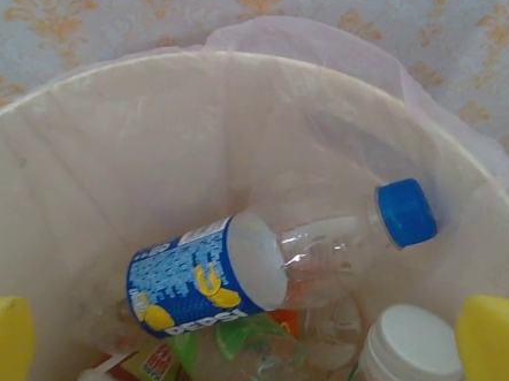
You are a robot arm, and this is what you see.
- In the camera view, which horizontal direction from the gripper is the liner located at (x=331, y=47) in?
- right
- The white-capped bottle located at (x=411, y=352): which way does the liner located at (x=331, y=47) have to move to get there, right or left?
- right
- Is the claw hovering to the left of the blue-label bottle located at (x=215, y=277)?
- no
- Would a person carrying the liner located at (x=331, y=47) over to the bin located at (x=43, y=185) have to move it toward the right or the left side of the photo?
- left
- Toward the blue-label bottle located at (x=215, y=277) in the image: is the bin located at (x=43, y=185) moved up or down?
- down
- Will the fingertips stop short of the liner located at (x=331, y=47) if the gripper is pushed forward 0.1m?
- yes
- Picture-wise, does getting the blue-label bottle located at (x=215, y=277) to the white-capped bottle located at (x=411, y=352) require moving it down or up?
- down
